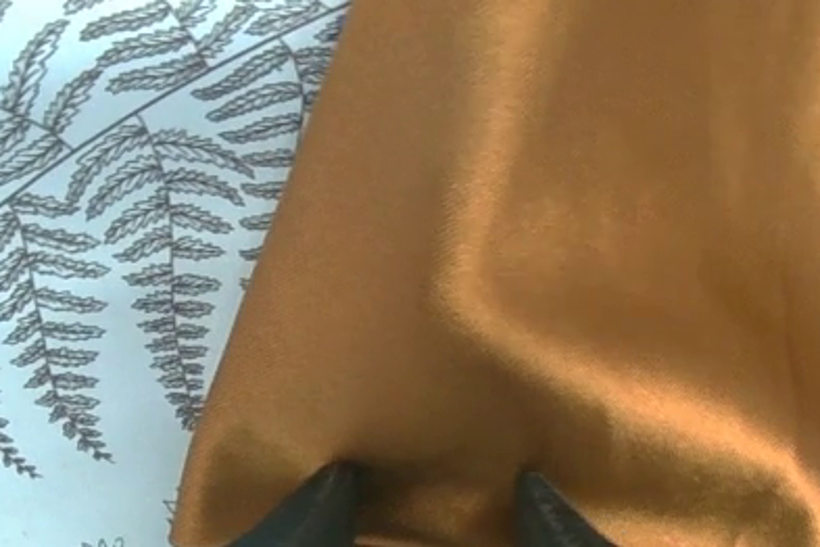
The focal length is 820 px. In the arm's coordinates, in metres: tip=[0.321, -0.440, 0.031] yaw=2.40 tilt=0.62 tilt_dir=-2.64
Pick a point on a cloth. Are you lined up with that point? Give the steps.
Cloth: at (702, 197)
Where the gripper would land if it went straight down: (429, 488)
Offset right in the image: about 0.048 m
Offset up in the image: about 0.052 m
Image right, in the arm's axes = (cos(yaw), sin(yaw)) = (cos(2.40), sin(2.40)) = (-0.737, 0.675)
Image up, in the arm's axes = (-sin(yaw), cos(yaw)) = (-0.675, -0.737)
Move = offset right * image right + offset up * image up = 0.048 * (-0.737, 0.675) + 0.052 * (-0.675, -0.737) = (-0.070, -0.006) m
New position = tip + move = (0.321, -0.440) + (-0.070, -0.006) = (0.251, -0.446) m
Distance to move = sqrt((-0.070)^2 + (-0.006)^2) = 0.070 m
Lined up (within 0.02 m)? 0.070 >= 0.02, so no
